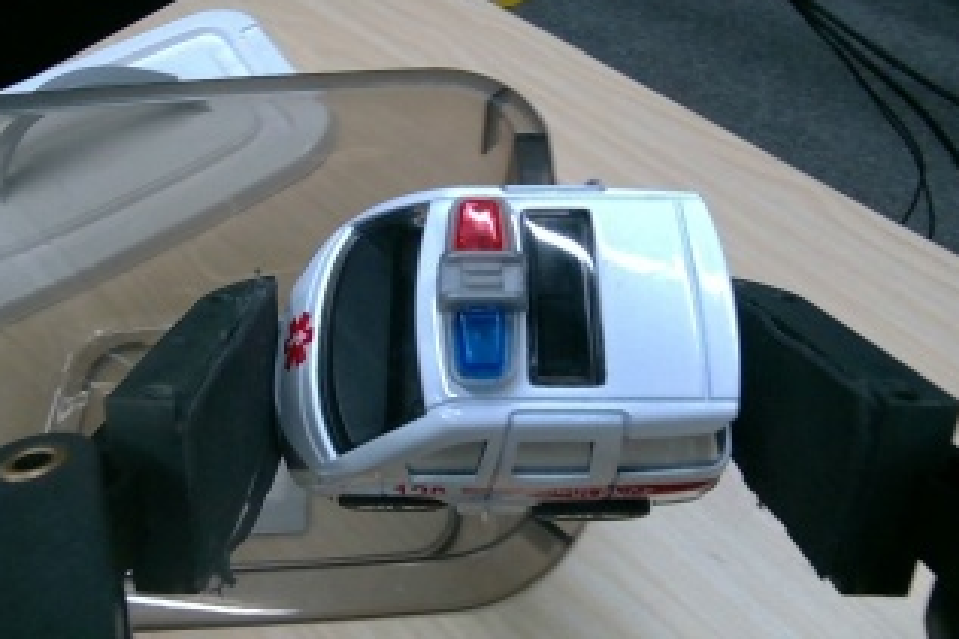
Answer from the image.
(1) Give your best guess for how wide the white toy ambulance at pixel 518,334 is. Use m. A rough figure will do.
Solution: 0.06 metres.
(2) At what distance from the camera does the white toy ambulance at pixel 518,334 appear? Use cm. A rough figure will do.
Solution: 8 centimetres.
